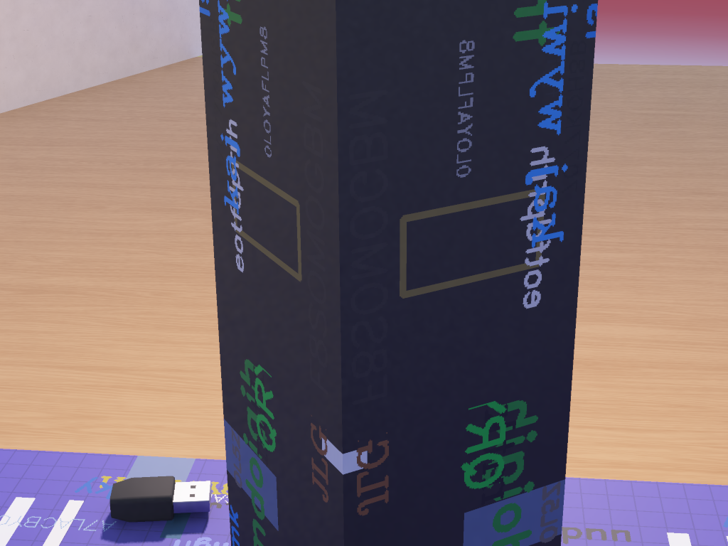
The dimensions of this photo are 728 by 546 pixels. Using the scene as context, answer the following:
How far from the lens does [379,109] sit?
245 mm

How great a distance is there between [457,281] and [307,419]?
0.164ft

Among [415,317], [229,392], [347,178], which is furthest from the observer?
[229,392]

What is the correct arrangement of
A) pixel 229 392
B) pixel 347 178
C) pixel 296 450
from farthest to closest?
pixel 229 392 → pixel 296 450 → pixel 347 178

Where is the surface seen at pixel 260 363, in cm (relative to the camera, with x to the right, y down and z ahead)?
(-2.6, 2.3, 30.6)

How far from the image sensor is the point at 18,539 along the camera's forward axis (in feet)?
1.27

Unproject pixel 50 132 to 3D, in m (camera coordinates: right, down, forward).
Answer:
(-1.002, -0.448, 3.843)

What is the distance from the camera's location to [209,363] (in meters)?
2.35

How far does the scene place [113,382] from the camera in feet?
7.48

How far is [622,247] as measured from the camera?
2896 mm

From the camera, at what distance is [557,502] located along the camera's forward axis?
0.31 m

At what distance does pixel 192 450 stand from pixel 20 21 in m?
2.46

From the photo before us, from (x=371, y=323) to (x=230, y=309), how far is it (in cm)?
6.6

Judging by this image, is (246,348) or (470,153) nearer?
(470,153)

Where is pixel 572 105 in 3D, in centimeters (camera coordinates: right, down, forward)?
(4.7, -3.7, 26.9)

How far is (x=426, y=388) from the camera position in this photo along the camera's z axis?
276 mm

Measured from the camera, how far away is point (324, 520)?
288 millimetres

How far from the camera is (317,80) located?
0.24 m

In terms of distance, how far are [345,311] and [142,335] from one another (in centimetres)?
225.8

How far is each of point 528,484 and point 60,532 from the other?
16.7cm

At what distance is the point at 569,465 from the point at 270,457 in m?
1.75

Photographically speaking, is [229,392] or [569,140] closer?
[569,140]
